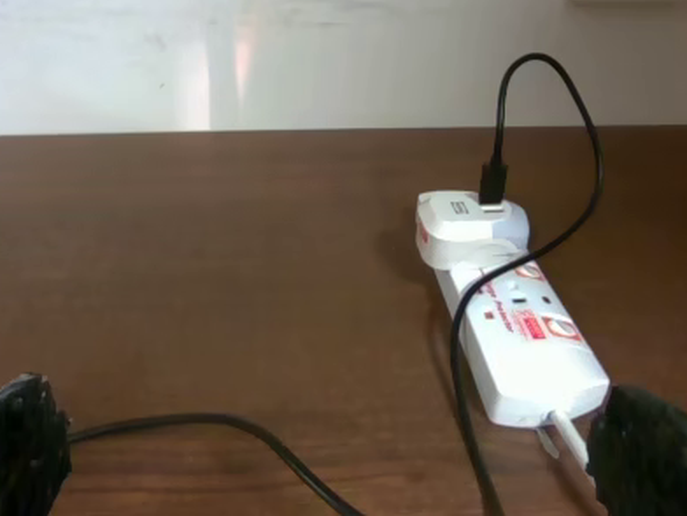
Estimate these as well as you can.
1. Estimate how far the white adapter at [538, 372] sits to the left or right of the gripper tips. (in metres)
0.11 m to the right.
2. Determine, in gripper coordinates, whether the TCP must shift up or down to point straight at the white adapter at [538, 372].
Down.
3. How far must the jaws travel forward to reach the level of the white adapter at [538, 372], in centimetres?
16 cm.
